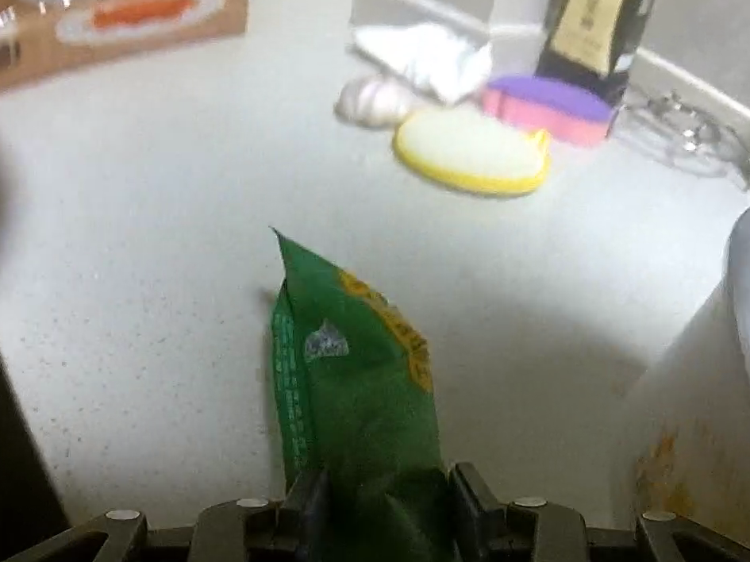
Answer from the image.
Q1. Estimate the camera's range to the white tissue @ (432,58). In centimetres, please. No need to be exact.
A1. Looks like 48 centimetres.

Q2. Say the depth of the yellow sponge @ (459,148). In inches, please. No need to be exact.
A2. About 16 inches.

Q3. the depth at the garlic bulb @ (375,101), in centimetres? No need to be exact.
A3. Close to 41 centimetres.

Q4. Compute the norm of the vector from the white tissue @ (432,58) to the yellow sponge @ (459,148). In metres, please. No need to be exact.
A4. Straight line: 0.14 metres.

